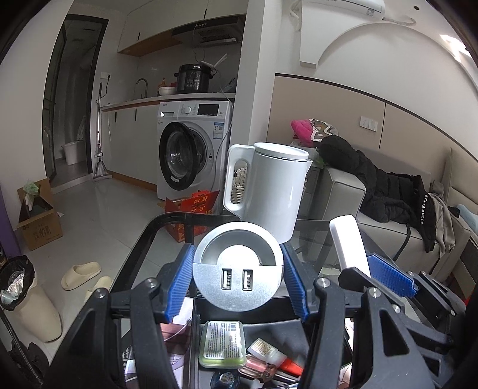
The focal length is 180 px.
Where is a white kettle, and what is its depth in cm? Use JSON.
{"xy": [277, 169], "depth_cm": 36.5}
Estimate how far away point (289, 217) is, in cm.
42.3
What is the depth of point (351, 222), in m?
0.119
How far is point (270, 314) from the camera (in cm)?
21.6
